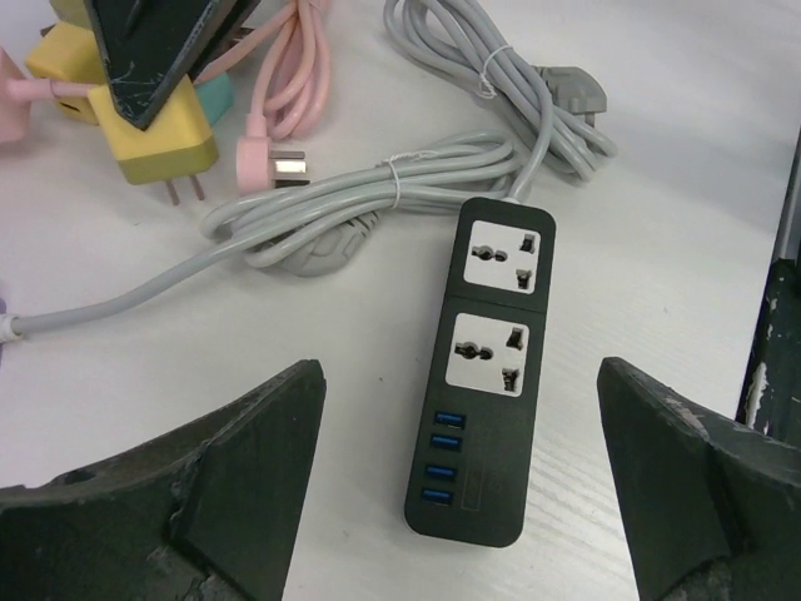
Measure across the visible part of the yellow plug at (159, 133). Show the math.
Physical size ≈ 4.5 cm
Opposite edges: (112, 154), (203, 114)
Apparent size = √((203 - 112)² + (154 - 114)²) = 99 px
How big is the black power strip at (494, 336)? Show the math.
Physical size ≈ 15.7 cm
Opposite edges: (459, 539), (518, 205)
Apparent size = √((518 - 459)² + (539 - 205)²) = 339 px
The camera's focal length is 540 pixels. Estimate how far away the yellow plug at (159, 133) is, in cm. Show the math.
Distance = focal length · physical size / apparent size = 540 · 4.5 / 99 = 24.5 cm
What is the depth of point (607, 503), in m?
0.253
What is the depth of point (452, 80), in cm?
36.3
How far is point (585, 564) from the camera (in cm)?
24.0
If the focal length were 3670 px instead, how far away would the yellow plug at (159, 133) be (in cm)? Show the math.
Distance = focal length · physical size / apparent size = 3670 · 4.5 / 99 = 166.8 cm
